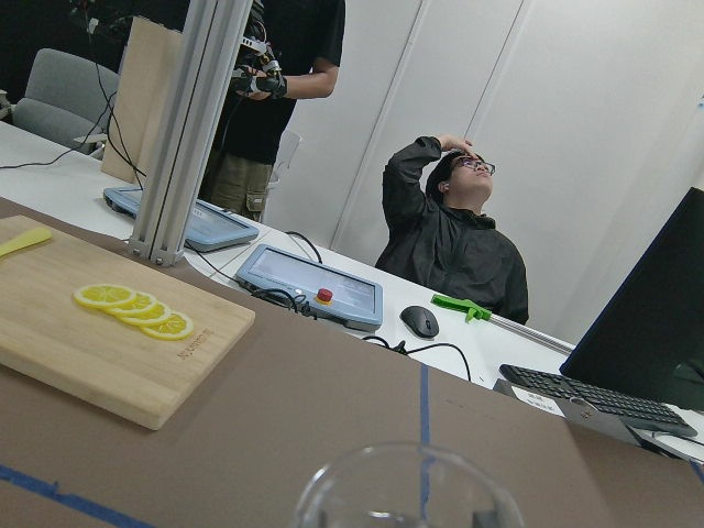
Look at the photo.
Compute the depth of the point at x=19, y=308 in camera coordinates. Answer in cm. roughly 47.2 centimeters
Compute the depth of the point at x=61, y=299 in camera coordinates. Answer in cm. roughly 50.8 centimeters
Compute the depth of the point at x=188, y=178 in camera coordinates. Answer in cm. roughly 64.9 centimeters
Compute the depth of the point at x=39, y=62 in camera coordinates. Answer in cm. roughly 229.0 centimeters
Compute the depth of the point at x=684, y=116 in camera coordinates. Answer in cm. roughly 236.0 centimeters
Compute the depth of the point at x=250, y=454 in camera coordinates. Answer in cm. roughly 43.2 centimeters
